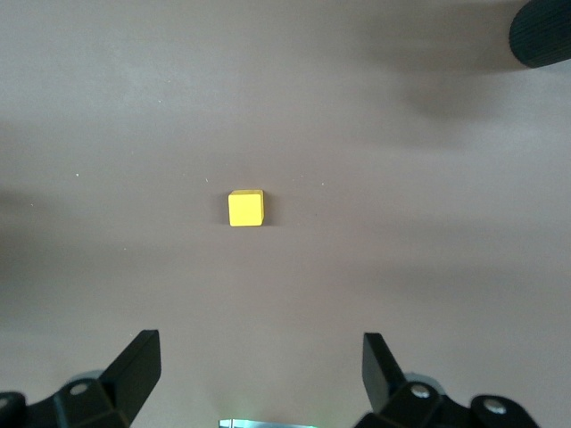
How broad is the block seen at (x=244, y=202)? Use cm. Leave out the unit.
5.4
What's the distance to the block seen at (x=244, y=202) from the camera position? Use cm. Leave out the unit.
52.8
